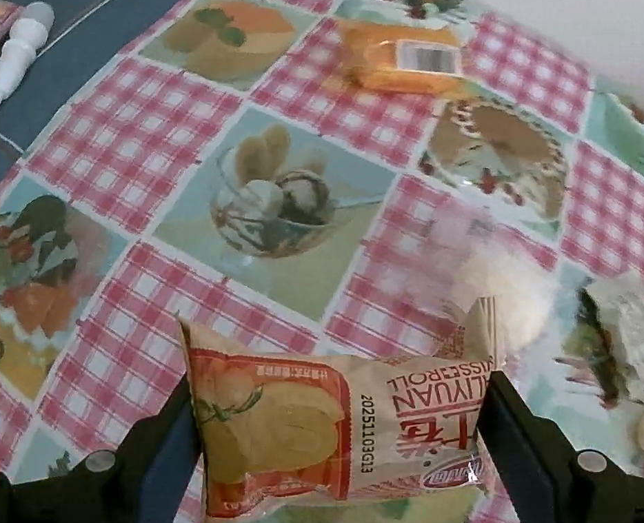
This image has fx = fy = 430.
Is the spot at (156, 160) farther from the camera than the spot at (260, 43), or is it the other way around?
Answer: The spot at (260, 43)
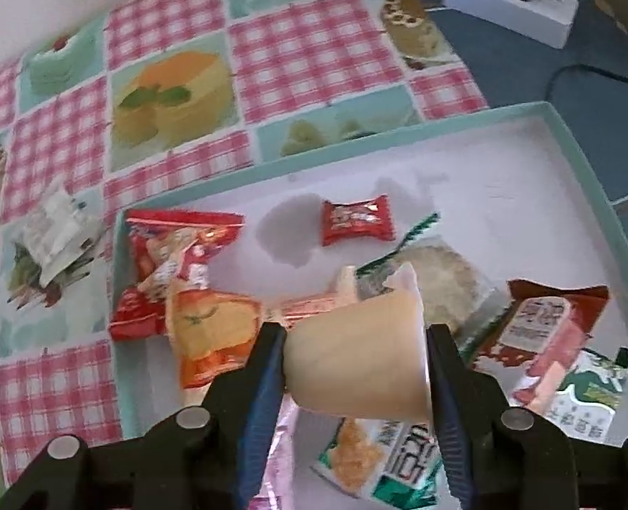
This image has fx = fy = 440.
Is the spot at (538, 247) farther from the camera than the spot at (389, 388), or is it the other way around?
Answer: The spot at (538, 247)
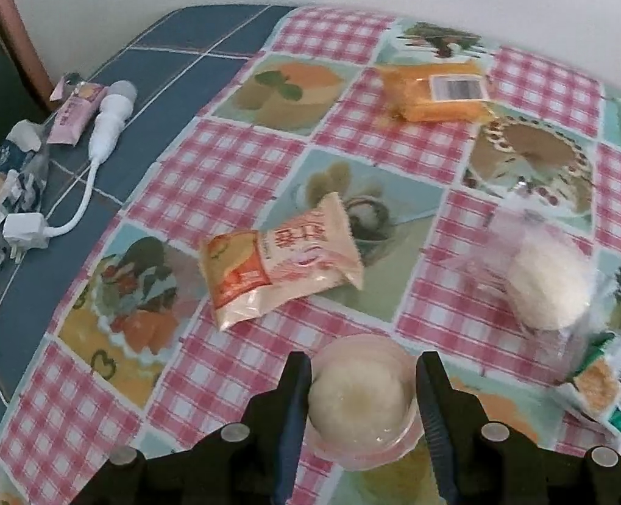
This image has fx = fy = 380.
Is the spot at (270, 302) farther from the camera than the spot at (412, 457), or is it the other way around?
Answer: The spot at (270, 302)
